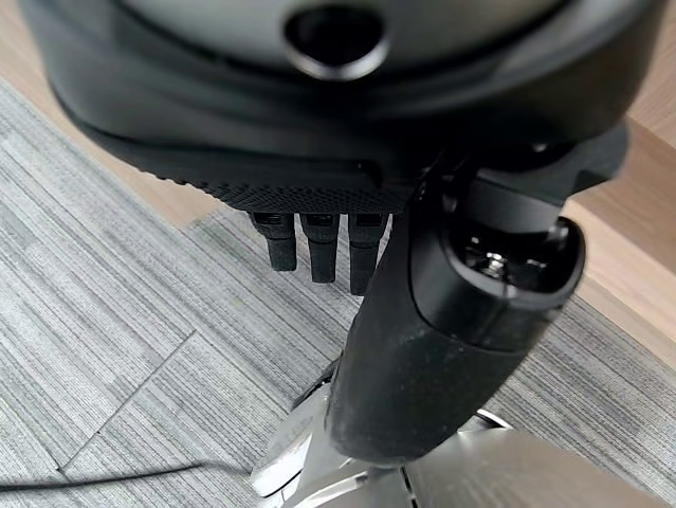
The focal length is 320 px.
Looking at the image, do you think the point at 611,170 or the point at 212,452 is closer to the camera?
the point at 611,170

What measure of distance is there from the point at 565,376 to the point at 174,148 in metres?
0.693

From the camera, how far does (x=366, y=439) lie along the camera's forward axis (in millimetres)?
111

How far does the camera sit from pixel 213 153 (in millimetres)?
63

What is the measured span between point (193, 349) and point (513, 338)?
675mm

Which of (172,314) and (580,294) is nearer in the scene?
(580,294)

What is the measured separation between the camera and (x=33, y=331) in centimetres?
67.7

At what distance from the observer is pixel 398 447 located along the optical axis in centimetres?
10.7

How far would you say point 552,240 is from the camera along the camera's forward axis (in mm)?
66

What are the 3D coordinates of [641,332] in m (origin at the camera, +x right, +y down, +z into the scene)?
(0.530, 0.138, 0.529)

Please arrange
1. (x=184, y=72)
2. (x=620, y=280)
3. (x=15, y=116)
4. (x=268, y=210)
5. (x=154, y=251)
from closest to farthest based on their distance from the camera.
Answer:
1. (x=184, y=72)
2. (x=268, y=210)
3. (x=620, y=280)
4. (x=154, y=251)
5. (x=15, y=116)

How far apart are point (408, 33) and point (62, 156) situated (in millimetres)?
983

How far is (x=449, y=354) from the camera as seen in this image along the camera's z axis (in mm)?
75

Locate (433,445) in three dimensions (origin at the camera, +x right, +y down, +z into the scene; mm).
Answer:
(32, 64, 104)

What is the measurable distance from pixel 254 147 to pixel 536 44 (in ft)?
0.153

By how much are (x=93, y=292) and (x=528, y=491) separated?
2.664ft

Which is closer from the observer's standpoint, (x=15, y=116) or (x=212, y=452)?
(x=212, y=452)

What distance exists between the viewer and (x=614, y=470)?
0.504 meters

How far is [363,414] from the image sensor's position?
0.106 m

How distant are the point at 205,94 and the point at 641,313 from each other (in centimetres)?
74.5

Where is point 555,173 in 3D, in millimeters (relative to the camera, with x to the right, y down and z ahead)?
(42, -15, 60)

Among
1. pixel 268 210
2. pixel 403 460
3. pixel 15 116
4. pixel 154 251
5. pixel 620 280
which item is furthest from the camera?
pixel 15 116

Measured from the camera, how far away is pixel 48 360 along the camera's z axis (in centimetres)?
66.1
